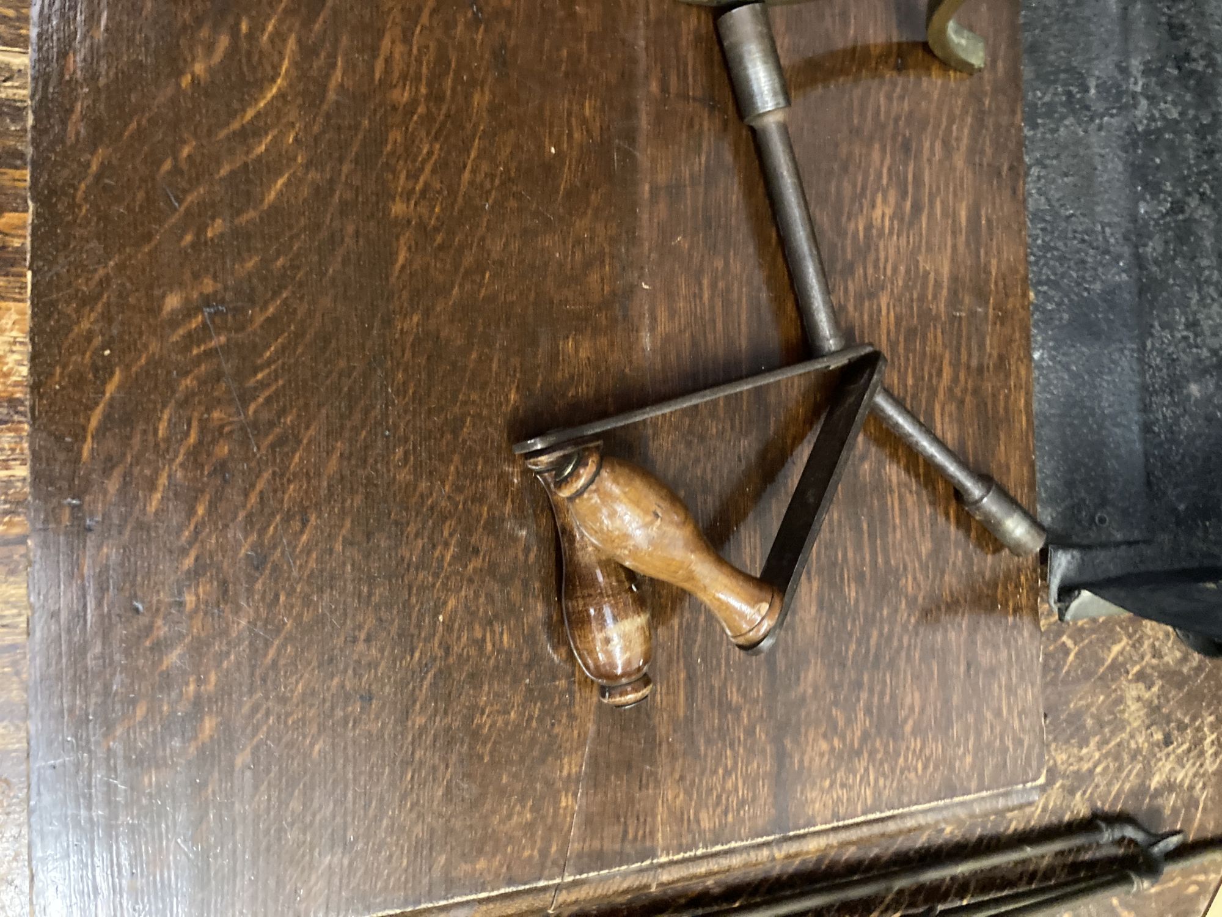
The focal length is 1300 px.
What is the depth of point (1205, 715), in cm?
66.7
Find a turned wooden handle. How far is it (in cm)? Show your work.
Position in the image: (600, 609)
Endpoints: (544, 462), (634, 702)
Size in the image = √((634 - 544)² + (702 - 462)²) = 256 px
Physical size ≈ 9.9 cm
Distance from the camera = focal length · physical size / size in the image = 1300 · 9.9 / 256 = 50.3 cm
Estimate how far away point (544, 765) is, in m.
0.52
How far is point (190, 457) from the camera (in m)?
0.48
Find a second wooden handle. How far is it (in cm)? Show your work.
Position in the image: (663, 540)
Endpoints: (570, 467), (771, 628)
Size in the image = √((771 - 570)² + (628 - 467)²) = 258 px
Physical size ≈ 9.7 cm
Distance from the camera = focal length · physical size / size in the image = 1300 · 9.7 / 258 = 48.9 cm
